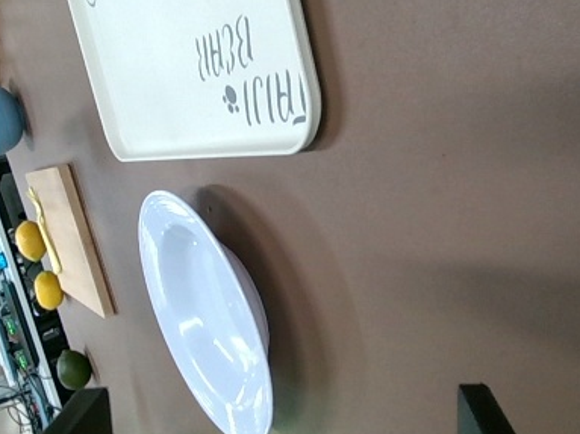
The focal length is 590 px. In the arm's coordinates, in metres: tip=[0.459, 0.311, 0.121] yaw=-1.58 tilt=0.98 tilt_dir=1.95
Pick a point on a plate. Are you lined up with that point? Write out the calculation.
Plate: pixel (205, 298)
Going straight down, the gripper lands at: (544, 252)
Gap right in the picture ≈ -0.305 m
Gap up in the picture ≈ -0.193 m
Picture right, in the arm's axes = (cos(yaw), sin(yaw)) = (cos(-1.58), sin(-1.58)) = (-0.009, -1.000)
Picture up, in the arm's axes = (-sin(yaw), cos(yaw)) = (1.000, -0.009)
Move = gap right · picture right + gap up · picture up = -0.305 · (-0.009, -1.000) + (-0.193) · (1.000, -0.009) = (-0.190, 0.307) m
Goal = tip + move = (0.459, 0.311) + (-0.190, 0.307) = (0.269, 0.618) m
Length of the move = √((-0.190)² + 0.307²) = 0.361 m
Lined up (within 0.02 m)? 0.361 ≥ 0.02, so no
